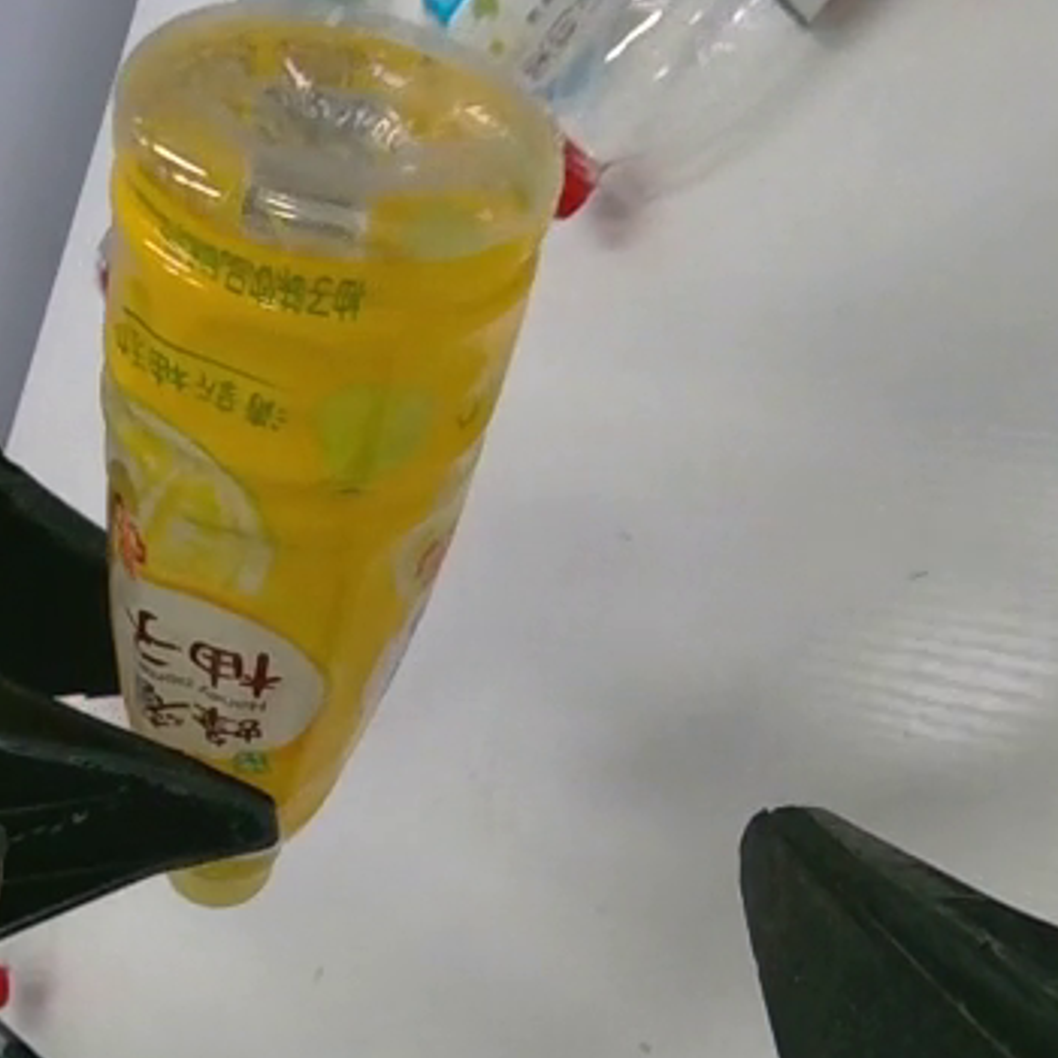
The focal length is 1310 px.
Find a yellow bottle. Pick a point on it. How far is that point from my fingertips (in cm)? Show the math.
Where the fingertips would meet: pixel (364, 816), depth ≈ 14.9 cm
Yellow bottle: pixel (337, 164), depth ≈ 18.7 cm
Forward = object depth − fingertip depth = 18.7 − 14.9 = 3.8 cm
Right of the fingertips ≈ -0.5 cm
Down from the fingertips ≈ -8.9 cm
Straight-line distance = √(forward² + right² + down²) = √(3.8² + (-0.5)² + (-8.9)²) = 9.7 cm
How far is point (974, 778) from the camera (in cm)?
35.0
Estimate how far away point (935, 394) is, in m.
0.38
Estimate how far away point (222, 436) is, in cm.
20.3
